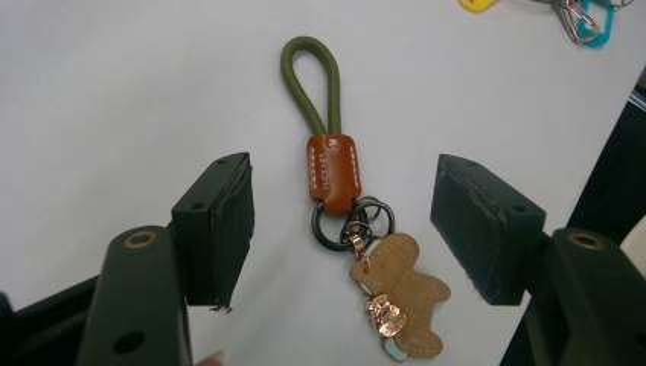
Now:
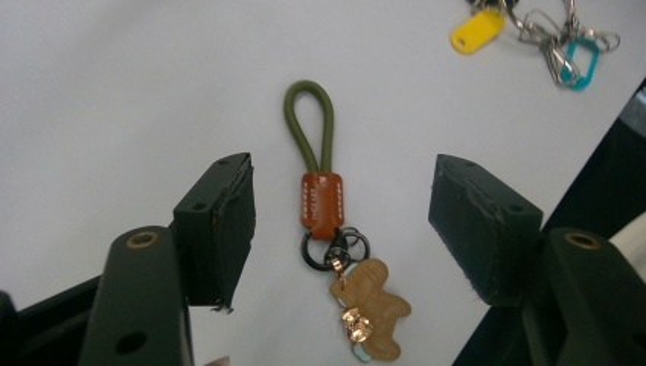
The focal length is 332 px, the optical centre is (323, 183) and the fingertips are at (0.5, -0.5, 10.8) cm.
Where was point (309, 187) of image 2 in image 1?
[317, 152]
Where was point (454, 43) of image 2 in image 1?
[462, 1]
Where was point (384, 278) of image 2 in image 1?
[415, 256]
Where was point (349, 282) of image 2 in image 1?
[373, 263]
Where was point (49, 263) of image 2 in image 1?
out of view
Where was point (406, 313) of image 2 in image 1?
[444, 297]
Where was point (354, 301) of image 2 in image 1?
[380, 286]
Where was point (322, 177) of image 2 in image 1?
[332, 140]
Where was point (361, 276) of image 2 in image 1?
[387, 255]
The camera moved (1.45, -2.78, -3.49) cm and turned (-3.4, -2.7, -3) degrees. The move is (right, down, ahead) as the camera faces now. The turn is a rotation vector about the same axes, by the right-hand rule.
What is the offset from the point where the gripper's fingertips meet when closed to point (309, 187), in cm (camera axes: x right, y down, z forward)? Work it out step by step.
Match in image 1: (317, 152)
Lens distortion: small
Corrected for the turn = (317, 152) rotated by (3.4, 2.7, 3) degrees = (335, 132)
Disparity in y = 132 - 187 = -55 px
Pixels from centre = 132 - 183 = -51 px
Depth = (focal length * move down - pixels from centre * move ahead) / disparity = (332 * (-2.78) - (-51) * (-3.49)) / (-55) = (-922.96 - 177.99) / (-55) = -1100.95 / (-55) = 20.0 cm
Right of the camera = (x - centre x) * depth / focal length = (309 - 323) * 20.0 / 332 = -0.8 cm
Down from the camera = (y - centre y) * depth / focal length = (187 - 183) * 20.0 / 332 = 0.2 cm
Offset = (right, down, depth) - fingertips = (-0.8, 0.2, 20.0) - (0.5, -0.5, 10.8) = (-1.3, 0.7, 9.2) cm
Between the fingers? no
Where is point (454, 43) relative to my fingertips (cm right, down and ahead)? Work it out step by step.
Match in image 1: (462, 1)
Lens distortion: small
Corrected for the turn = (462, 1) rotated by (3.4, 2.7, 3) degrees = (497, -21)
Disparity in y = -21 - 43 = -64 px
Pixels from centre = -21 - 183 = -204 px
Depth = (focal length * move down - pixels from centre * move ahead) / disparity = (332 * (-2.78) - (-204) * (-3.49)) / (-64) = (-922.96 - 711.96) / (-64) = -1634.92 / (-64) = 25.5 cm
Right of the camera = (x - centre x) * depth / focal length = (454 - 323) * 25.5 / 332 = 10.1 cm
Down from the camera = (y - centre y) * depth / focal length = (43 - 183) * 25.5 / 332 = -10.8 cm
Offset = (right, down, depth) - fingertips = (10.1, -10.8, 25.5) - (0.5, -0.5, 10.8) = (9.6, -10.3, 14.7) cm
Between the fingers? no
